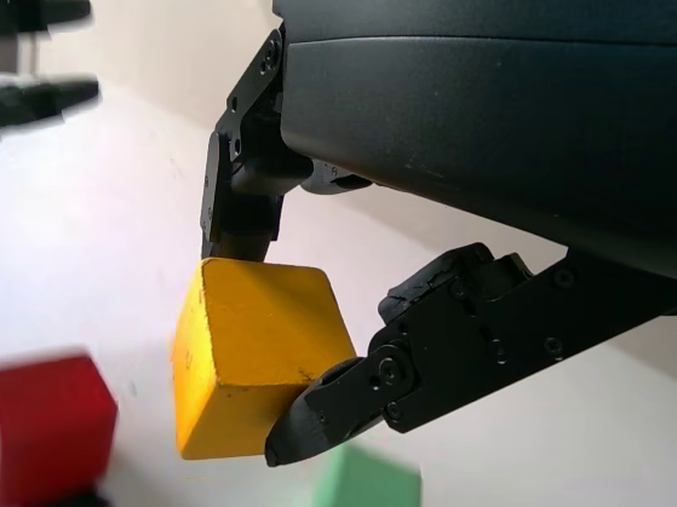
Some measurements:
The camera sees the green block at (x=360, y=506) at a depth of 21.6 centimetres.
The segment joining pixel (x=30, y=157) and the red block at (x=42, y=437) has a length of 41.8 centimetres.
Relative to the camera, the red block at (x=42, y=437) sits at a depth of 18.9 centimetres.
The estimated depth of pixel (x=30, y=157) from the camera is 50.1 centimetres.
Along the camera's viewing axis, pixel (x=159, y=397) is 28.7 centimetres out.
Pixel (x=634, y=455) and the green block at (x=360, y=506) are 32.6 centimetres apart.
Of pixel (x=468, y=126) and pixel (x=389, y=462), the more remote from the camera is pixel (x=389, y=462).
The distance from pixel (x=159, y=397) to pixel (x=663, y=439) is 46.5 centimetres.
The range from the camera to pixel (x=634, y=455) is 41.9 centimetres.
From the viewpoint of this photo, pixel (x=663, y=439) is 46.1 centimetres away.
